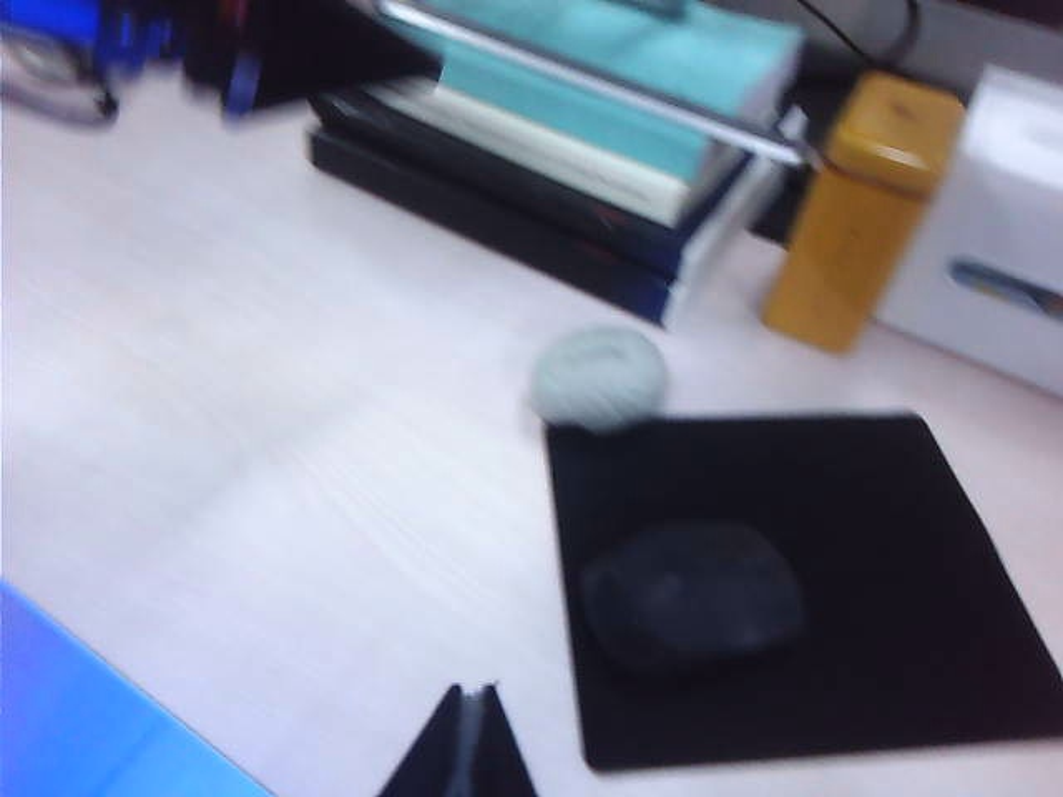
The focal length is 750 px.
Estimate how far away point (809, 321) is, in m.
0.466
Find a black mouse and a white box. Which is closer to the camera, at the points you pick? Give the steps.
Black mouse: at (688, 596), depth ≈ 31.9 cm
White box: at (975, 289), depth ≈ 44.5 cm
Comparison: 31.9 < 44.5
Closer to the camera: black mouse
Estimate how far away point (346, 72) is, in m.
0.274
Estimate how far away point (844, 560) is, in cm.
37.4
